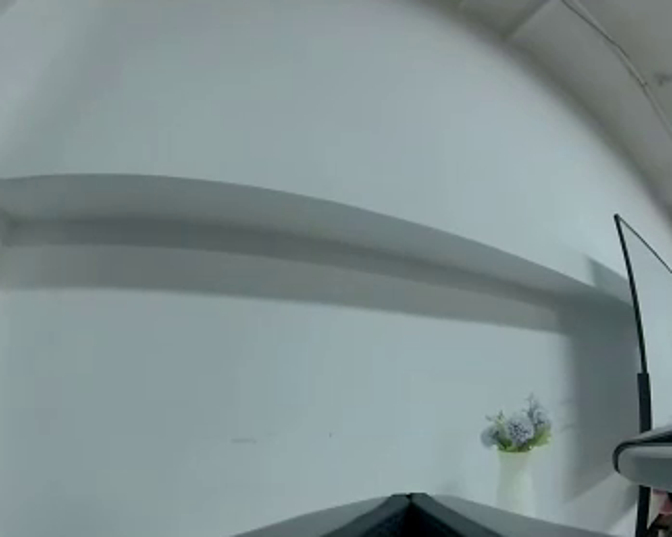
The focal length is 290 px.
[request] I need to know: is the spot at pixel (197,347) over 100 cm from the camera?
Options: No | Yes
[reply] No
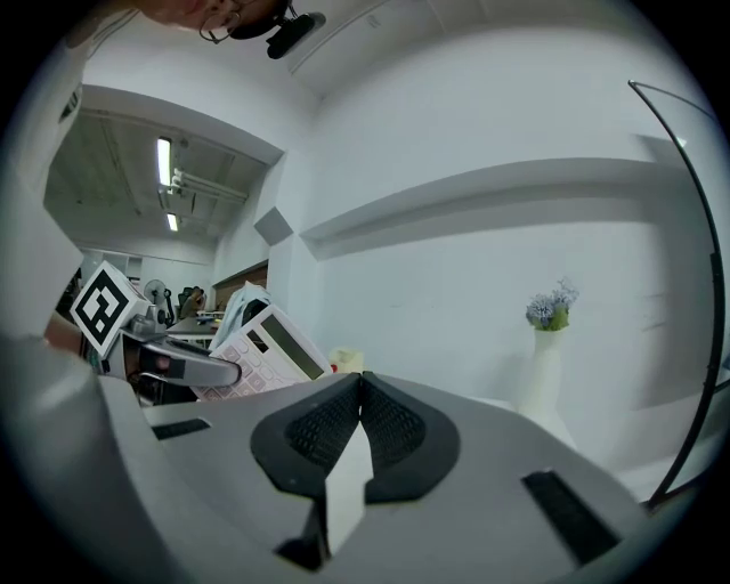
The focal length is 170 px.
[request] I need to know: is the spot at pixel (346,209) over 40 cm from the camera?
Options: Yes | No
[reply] Yes
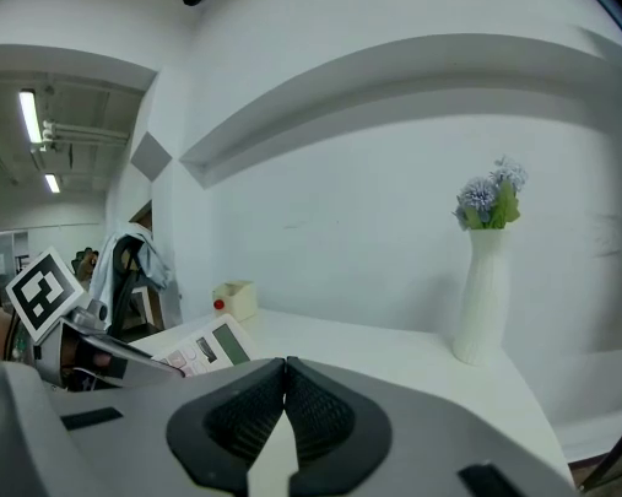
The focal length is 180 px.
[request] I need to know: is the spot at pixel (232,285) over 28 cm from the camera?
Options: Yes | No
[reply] Yes
